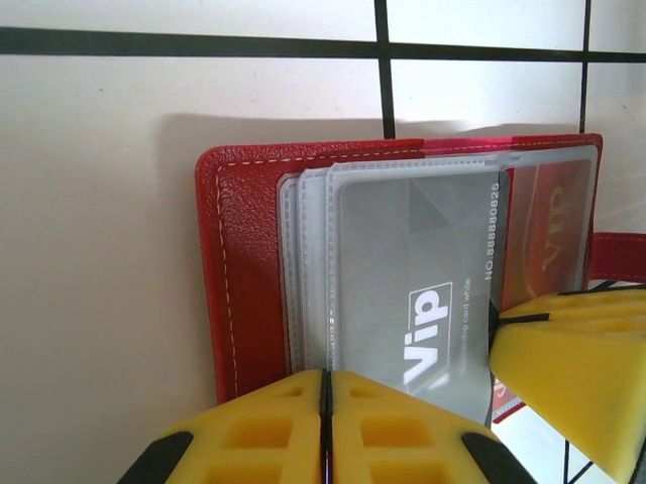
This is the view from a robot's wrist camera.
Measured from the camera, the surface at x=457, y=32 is 11.2 cm away.
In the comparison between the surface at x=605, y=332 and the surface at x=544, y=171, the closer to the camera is the surface at x=605, y=332.
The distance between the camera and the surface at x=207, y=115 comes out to 7.9 cm.
